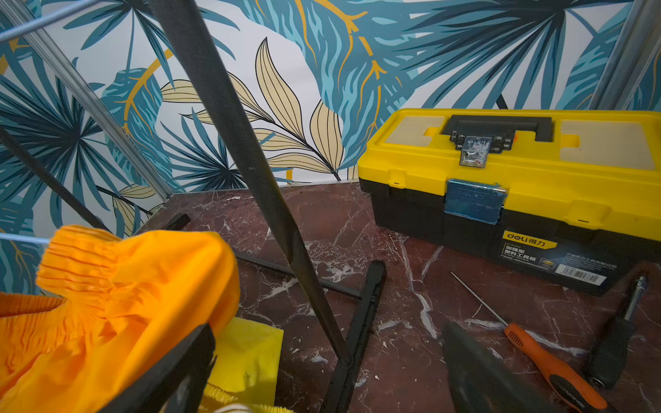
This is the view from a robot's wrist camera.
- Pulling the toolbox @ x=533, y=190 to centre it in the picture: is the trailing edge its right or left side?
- right
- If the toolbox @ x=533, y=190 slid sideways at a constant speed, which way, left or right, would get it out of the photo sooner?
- right
